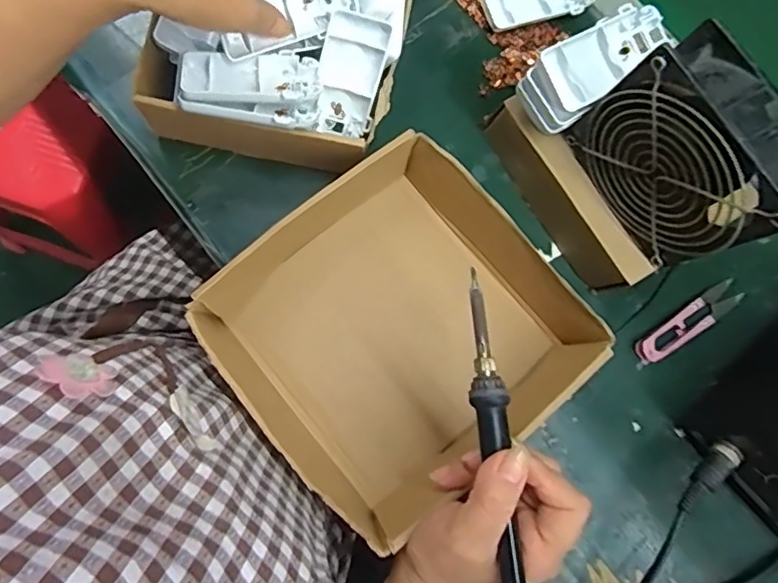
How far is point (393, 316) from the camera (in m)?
0.364
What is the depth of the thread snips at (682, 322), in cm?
44.6
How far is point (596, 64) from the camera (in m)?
0.372
